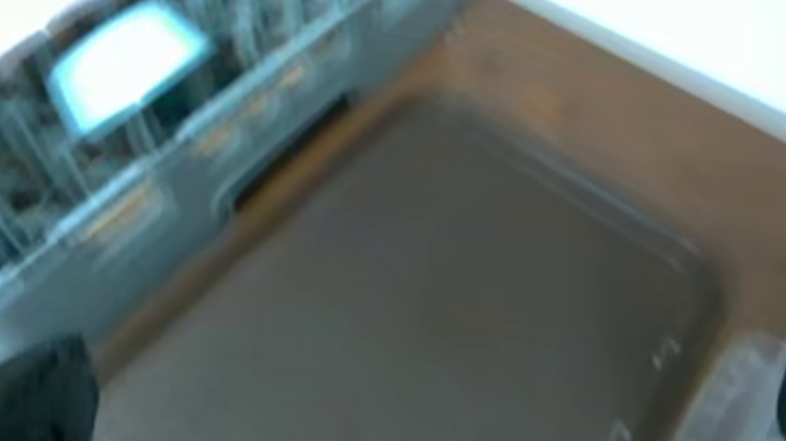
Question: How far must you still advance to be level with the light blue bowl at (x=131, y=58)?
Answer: 364mm

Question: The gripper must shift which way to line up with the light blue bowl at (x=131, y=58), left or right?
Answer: left

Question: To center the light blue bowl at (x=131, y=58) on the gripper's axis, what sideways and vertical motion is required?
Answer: left by 198mm, down by 69mm

